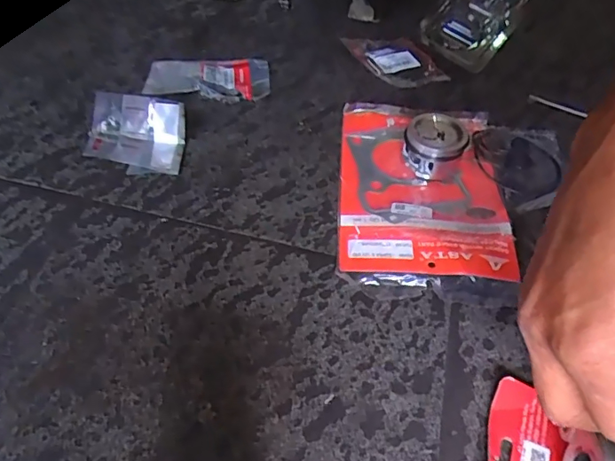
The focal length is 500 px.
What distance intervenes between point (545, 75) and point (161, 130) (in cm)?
43.0

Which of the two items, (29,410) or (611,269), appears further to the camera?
(29,410)

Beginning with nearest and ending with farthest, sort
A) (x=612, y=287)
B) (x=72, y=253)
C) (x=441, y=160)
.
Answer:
1. (x=612, y=287)
2. (x=72, y=253)
3. (x=441, y=160)

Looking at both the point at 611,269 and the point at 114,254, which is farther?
the point at 114,254

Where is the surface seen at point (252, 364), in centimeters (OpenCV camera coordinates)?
(-3.6, 8.8, 32.8)

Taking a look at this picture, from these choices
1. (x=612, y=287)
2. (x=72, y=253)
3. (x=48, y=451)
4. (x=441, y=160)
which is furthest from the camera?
(x=441, y=160)

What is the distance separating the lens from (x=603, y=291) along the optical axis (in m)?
0.183

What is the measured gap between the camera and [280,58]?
0.554 meters

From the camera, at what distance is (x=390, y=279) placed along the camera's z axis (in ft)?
1.218

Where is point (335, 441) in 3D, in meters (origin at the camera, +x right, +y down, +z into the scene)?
(0.016, 0.126, 0.299)

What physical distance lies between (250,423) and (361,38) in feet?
1.465

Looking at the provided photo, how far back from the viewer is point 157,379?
1.038 feet

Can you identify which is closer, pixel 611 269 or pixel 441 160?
pixel 611 269

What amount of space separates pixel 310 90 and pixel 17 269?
0.314m

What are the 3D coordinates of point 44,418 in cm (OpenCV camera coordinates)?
(-15.7, 11.2, 29.8)

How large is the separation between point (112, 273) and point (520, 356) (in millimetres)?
294

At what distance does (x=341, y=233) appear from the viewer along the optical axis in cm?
40.1

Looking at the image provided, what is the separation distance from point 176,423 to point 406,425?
14.0 cm

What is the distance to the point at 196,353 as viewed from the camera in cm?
33.0

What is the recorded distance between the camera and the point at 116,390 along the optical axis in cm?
31.1

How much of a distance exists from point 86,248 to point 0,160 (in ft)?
0.449

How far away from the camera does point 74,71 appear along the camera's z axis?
20.61 inches

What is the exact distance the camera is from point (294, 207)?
416mm
